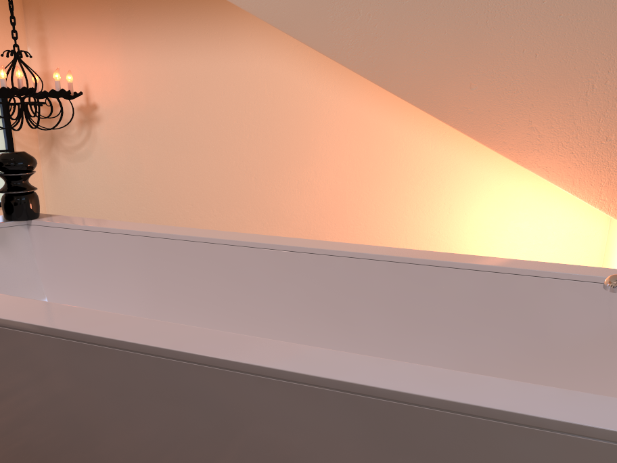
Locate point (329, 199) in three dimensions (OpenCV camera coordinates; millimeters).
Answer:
(106, -165, 3115)

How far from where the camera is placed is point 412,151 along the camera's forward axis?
291 cm

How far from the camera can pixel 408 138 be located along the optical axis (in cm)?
291

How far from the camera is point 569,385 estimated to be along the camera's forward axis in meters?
1.36

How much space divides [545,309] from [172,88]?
8.29 feet

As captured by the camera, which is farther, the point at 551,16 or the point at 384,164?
the point at 384,164

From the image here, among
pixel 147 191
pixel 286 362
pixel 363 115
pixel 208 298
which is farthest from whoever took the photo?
pixel 147 191

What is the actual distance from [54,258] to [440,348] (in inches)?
46.5

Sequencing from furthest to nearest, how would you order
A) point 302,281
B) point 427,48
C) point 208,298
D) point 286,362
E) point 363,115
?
point 363,115 → point 427,48 → point 208,298 → point 302,281 → point 286,362

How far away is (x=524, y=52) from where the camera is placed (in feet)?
5.67

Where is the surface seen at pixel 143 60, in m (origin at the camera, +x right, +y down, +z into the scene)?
(-0.91, -0.94, 3.35)

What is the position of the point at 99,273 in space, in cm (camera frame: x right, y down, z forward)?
(-63, 13, 178)

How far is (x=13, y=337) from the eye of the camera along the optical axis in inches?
38.7

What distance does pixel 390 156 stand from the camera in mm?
2957

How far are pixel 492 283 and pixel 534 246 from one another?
1.55 metres

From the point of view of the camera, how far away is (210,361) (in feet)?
2.78

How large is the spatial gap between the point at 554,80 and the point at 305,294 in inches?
37.6

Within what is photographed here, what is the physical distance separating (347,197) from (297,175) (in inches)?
11.5

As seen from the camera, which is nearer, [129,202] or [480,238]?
[480,238]

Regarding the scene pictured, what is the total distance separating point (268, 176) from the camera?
3.21 metres

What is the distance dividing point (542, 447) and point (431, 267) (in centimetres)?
74

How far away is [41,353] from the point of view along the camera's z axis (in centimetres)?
97
